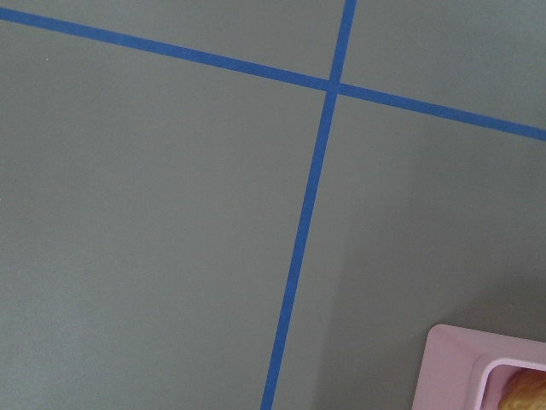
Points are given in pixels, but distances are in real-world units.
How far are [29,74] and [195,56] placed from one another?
0.142 m

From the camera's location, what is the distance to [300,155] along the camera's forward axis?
1.158ft

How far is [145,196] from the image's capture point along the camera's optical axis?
34.8cm

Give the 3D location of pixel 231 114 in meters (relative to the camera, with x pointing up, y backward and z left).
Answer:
(0.082, -0.348, 0.037)

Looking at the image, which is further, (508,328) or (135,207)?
(508,328)

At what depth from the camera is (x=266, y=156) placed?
1.153ft

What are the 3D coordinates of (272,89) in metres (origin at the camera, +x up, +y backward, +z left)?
(0.104, -0.349, 0.001)

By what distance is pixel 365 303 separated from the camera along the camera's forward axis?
0.363m

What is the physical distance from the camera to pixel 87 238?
0.347 m

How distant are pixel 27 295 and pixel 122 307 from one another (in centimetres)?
8.3

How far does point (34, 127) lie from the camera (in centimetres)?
34.0

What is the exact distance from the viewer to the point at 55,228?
345mm

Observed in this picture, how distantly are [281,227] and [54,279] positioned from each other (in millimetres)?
205

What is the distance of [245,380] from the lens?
36.0 cm

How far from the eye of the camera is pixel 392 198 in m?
0.359

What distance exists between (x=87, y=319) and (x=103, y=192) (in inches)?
4.44

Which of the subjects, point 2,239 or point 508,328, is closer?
point 2,239

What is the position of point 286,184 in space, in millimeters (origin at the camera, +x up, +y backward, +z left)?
(20, -354, -11)

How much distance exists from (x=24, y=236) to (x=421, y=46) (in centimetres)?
38.7

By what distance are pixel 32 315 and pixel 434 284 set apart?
1.184 ft
